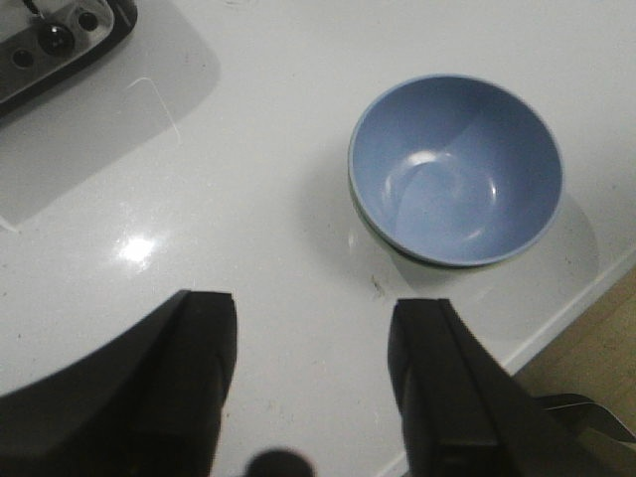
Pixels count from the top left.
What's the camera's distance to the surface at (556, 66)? Approx. 0.418 metres.
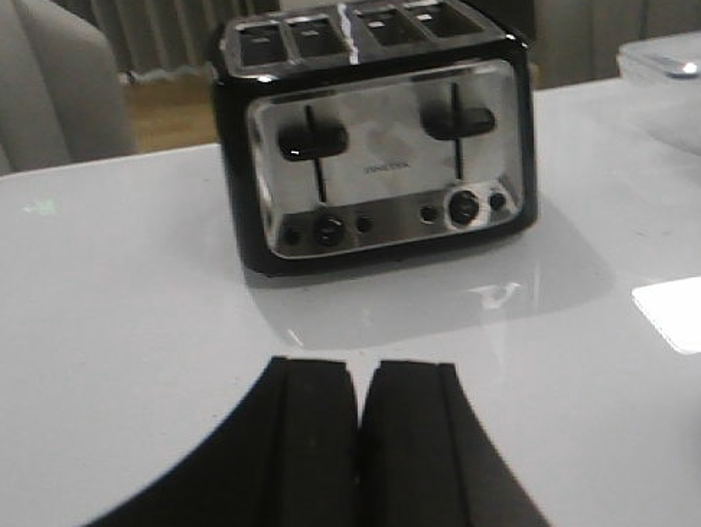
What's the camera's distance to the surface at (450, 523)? Approx. 0.078 metres.
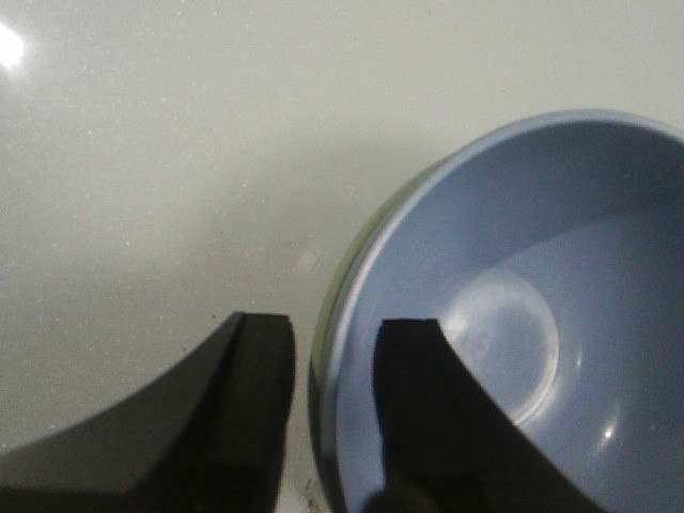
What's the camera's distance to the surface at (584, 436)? Approx. 0.169 metres.
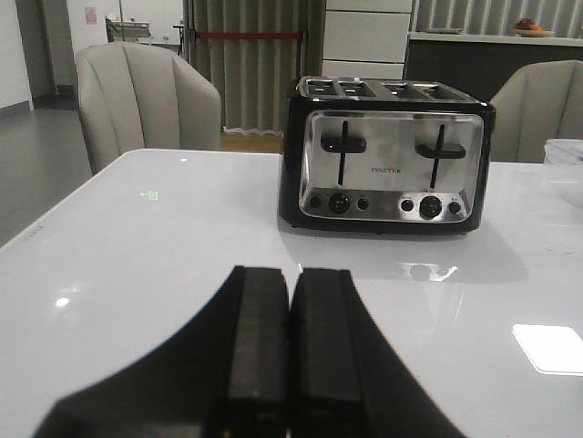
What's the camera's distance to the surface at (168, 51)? Approx. 1.610 metres.
